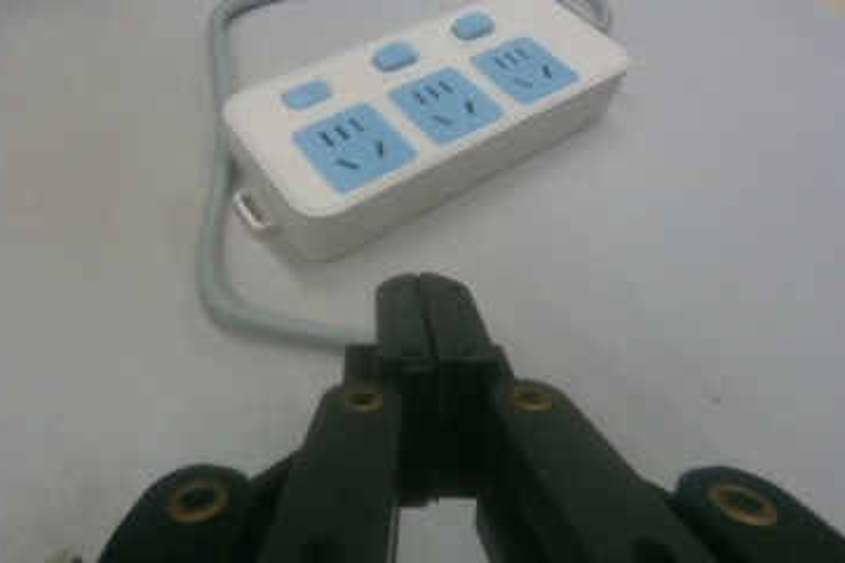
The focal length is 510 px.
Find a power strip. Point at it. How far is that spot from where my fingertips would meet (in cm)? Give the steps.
Where the fingertips would meet: at (412, 311), depth ≈ 11.2 cm
Power strip: at (379, 130), depth ≈ 18.8 cm
Forward = object depth - fingertip depth = 18.8 - 11.2 = 7.6 cm
Right of the fingertips ≈ -0.6 cm
Down from the fingertips ≈ -6.2 cm
Total distance = sqrt(forward^2 + right^2 + down^2) = sqrt(7.6^2 + (-0.6)^2 + (-6.2)^2) = 9.8 cm
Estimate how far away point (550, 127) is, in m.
0.213
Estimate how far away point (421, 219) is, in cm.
20.4
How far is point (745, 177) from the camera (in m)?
0.226
